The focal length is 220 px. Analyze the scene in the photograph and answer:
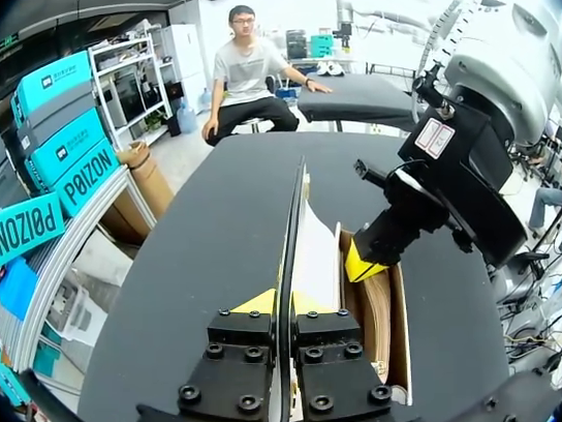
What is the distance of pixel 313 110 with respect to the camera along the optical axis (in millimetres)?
996

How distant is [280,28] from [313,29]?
708 millimetres

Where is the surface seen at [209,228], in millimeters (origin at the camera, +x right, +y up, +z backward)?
(-143, -34, -420)

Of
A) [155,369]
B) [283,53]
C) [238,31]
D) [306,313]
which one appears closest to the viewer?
[306,313]

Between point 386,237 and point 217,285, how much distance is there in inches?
10.44

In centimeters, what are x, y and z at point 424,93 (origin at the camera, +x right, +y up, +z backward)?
(8.5, 7.0, -9.6)

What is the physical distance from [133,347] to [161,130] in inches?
150.83

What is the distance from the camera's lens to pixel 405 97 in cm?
106.9

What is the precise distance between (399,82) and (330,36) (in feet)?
5.797

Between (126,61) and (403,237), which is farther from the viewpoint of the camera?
(126,61)

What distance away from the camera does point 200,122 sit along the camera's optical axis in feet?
11.608

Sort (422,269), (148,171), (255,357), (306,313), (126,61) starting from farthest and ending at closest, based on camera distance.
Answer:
(126,61)
(148,171)
(422,269)
(306,313)
(255,357)

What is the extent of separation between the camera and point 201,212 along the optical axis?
0.457 m

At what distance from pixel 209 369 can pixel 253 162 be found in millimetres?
564

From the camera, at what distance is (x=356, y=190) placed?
45.5 centimetres

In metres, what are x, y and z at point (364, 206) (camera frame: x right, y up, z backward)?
(0.167, 0.010, -0.418)

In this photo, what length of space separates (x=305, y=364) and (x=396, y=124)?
1.163 metres

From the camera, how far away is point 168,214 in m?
0.467

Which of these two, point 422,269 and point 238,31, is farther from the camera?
point 238,31

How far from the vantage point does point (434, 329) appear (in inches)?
8.70

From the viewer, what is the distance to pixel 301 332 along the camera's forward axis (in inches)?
2.96

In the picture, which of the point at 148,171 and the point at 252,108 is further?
the point at 252,108

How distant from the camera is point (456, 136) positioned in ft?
0.313
